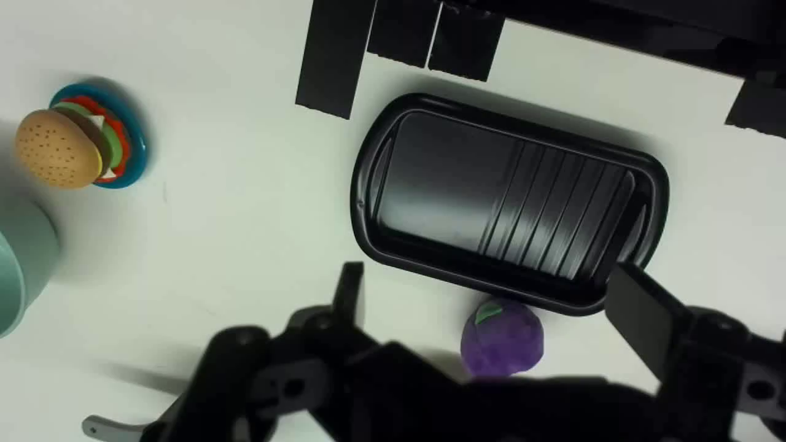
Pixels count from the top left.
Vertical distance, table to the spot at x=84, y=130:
4.5 centimeters.
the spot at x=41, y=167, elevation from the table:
6.7 centimeters.
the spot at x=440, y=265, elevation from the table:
2.1 centimeters.
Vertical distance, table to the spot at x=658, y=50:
0.0 centimeters.
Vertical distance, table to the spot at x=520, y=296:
2.7 centimeters.
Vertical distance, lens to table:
39.2 centimeters.
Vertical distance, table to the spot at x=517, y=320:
5.0 centimeters.
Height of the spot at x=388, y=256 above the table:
2.4 centimeters.
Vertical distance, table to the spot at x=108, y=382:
0.0 centimeters.
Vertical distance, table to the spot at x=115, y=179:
1.6 centimeters.
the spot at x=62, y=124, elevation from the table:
5.8 centimeters.
